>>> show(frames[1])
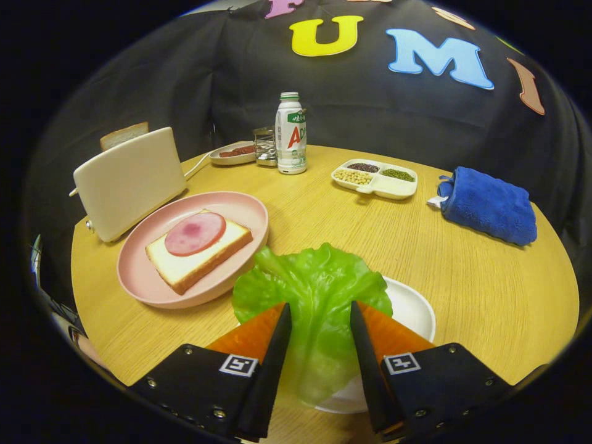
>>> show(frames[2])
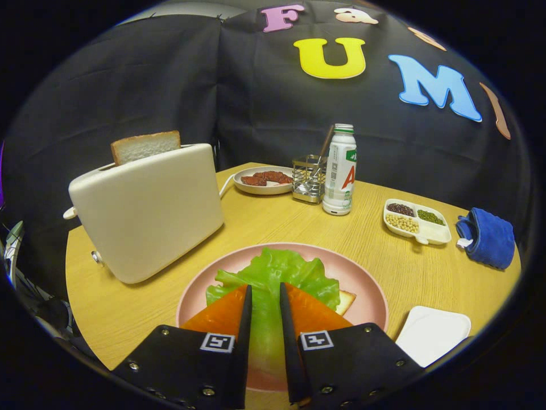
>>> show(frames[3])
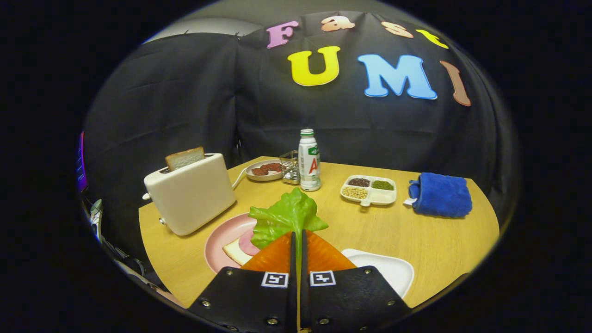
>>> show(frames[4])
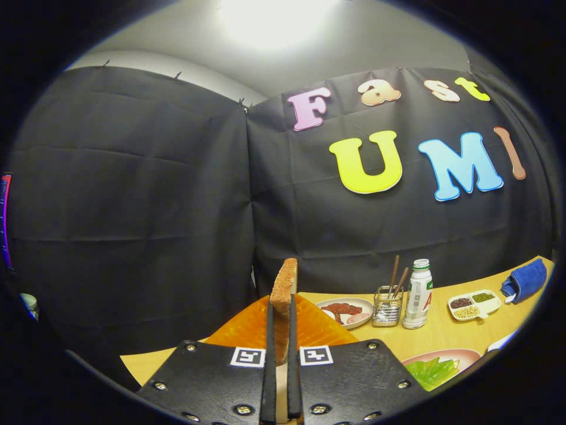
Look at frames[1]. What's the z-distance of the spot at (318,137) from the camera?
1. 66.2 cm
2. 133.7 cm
1
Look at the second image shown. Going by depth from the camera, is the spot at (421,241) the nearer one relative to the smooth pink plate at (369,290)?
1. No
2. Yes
1
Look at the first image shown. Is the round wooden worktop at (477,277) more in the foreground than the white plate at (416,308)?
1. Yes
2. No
2
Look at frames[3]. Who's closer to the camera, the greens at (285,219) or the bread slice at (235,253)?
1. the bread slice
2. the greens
2
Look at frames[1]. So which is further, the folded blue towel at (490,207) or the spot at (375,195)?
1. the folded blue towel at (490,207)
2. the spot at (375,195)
2
